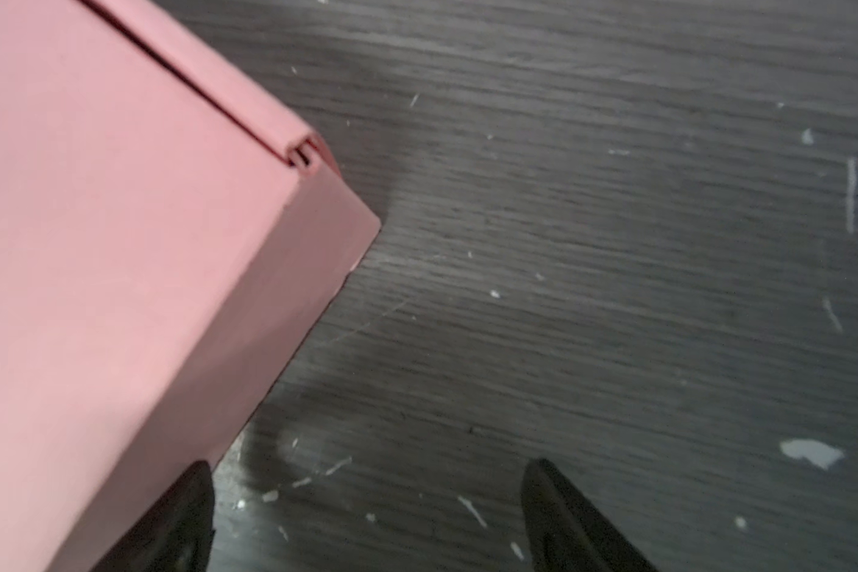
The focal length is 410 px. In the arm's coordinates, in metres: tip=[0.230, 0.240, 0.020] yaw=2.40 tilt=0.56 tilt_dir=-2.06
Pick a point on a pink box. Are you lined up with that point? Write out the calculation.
Pink box: pixel (95, 234)
Where the gripper would land: (373, 460)
Gap right in the picture ≈ -0.044 m
Gap up in the picture ≈ 0.051 m
Picture right, in the arm's axes = (cos(yaw), sin(yaw)) = (cos(2.40), sin(2.40)) = (-0.737, 0.675)
Picture up, in the arm's axes = (-sin(yaw), cos(yaw)) = (-0.675, -0.737)
Move = gap right × picture right + gap up × picture up = -0.044 × (-0.737, 0.675) + 0.051 × (-0.675, -0.737) = (-0.002, -0.067) m
Goal = tip + move = (0.230, 0.240) + (-0.002, -0.067) = (0.228, 0.173) m
Length of the move = √((-0.002)² + (-0.067)²) = 0.067 m
Lined up (within 0.02 m)? 0.067 ≥ 0.02, so no
